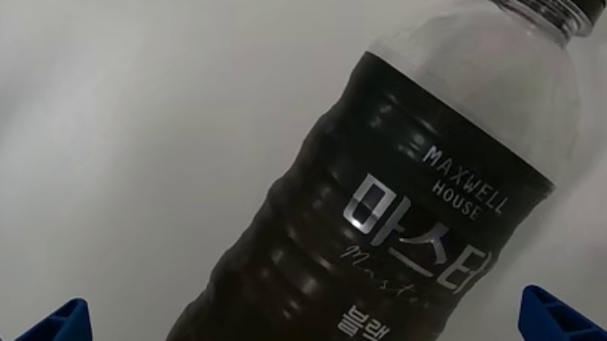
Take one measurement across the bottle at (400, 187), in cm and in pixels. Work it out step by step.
Actual size ≈ 6.4 cm
Opposite edges: (317, 123), (495, 261)
Size in pixels = √((495 − 317)² + (261 − 123)²) = 225 px
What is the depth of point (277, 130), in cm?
24.8
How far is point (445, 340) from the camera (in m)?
0.206
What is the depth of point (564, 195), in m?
0.195
